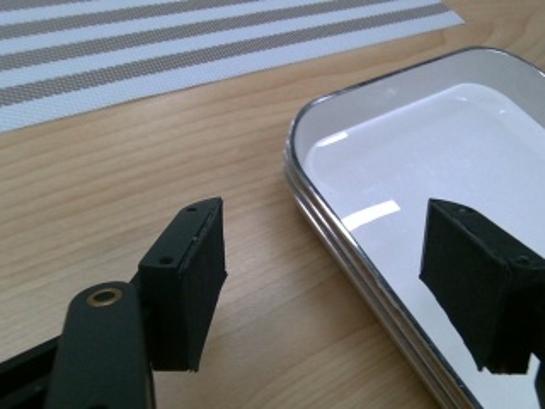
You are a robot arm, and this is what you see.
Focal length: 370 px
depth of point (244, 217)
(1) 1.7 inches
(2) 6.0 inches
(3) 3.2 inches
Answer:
2
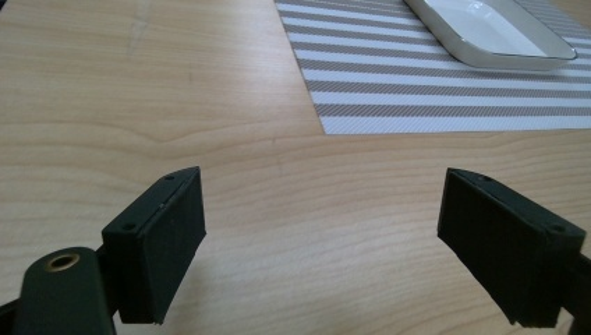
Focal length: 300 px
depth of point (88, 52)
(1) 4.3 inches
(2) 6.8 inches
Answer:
2
